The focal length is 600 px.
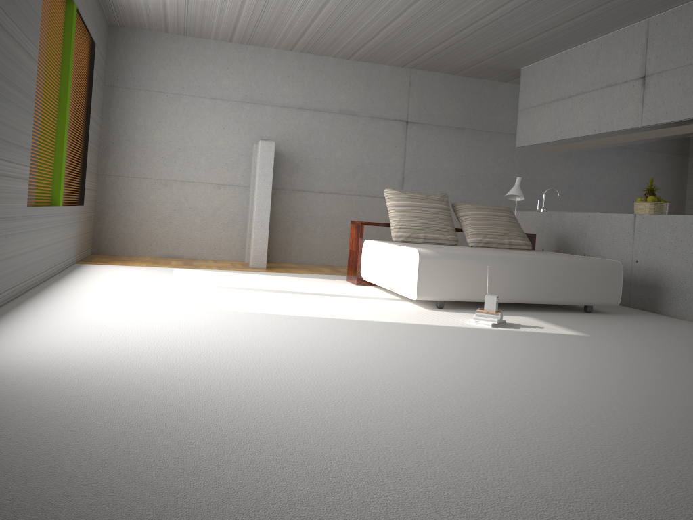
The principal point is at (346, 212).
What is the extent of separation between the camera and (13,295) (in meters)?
4.23

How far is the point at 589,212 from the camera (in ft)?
24.3

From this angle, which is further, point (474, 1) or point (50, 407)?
point (474, 1)

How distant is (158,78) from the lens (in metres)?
8.37

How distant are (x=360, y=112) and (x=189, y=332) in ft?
20.1

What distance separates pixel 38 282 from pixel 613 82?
6.37 meters

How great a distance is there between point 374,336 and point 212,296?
5.99ft

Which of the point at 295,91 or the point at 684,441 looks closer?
the point at 684,441

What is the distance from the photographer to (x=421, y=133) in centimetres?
945

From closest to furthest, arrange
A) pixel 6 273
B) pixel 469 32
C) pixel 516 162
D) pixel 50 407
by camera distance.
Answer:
pixel 50 407, pixel 6 273, pixel 469 32, pixel 516 162

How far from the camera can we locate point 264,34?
26.7ft

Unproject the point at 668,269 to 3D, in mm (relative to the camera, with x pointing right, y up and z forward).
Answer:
(3231, -579, 6006)

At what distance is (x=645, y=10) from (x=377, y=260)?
3849 millimetres

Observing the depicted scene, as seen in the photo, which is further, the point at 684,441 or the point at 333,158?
the point at 333,158

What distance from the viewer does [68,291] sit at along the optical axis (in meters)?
4.82

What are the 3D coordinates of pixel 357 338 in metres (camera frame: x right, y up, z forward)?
(0.07, -0.80, 3.76)

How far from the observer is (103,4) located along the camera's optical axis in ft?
24.1

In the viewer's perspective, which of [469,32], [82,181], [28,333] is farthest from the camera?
[82,181]

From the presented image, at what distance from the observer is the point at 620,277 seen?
574 centimetres

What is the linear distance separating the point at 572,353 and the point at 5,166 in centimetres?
380

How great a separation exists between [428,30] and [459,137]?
2574 millimetres

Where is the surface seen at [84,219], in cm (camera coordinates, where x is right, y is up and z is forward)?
(-317, -8, 724)

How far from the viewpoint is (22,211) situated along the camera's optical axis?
432cm
